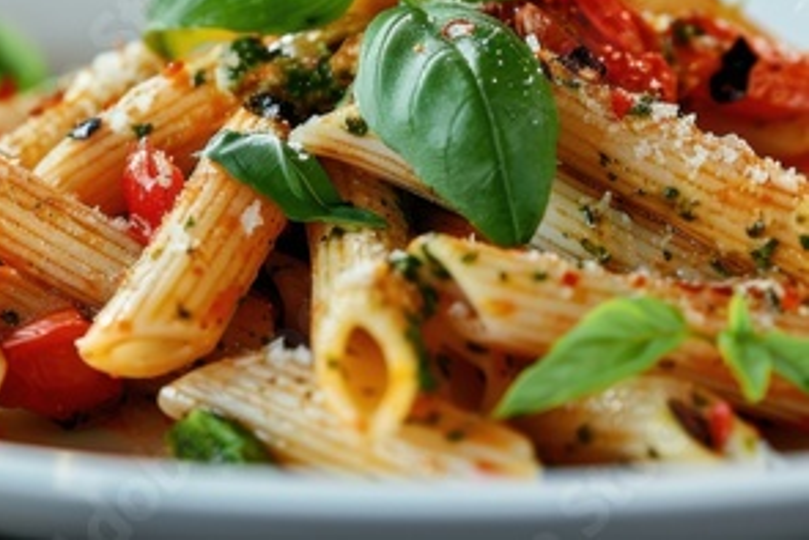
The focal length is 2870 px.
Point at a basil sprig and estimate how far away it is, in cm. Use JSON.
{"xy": [420, 39], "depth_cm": 41.7}
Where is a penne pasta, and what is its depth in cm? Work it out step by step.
Location: (566, 209)
Opposite edges: (292, 132), (708, 264)
Apparent span = √((708 − 292)² + (264 − 132)²) = 436 px
True span ≈ 6.5 cm
Distance = focal length × true span ÷ apparent span = 2870 × 6.5 ÷ 436 = 42.8 cm
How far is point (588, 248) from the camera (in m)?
0.425
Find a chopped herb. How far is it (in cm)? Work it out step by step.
Location: (215, 439)
Opposite edges: (168, 431), (270, 453)
Apparent span = √((270 − 168)² + (453 − 431)²) = 104 px
True span ≈ 1.4 cm
Distance = focal length × true span ÷ apparent span = 2870 × 1.4 ÷ 104 = 38.6 cm
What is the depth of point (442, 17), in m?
0.423
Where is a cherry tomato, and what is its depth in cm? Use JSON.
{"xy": [604, 34], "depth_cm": 46.5}
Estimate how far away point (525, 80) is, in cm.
40.7
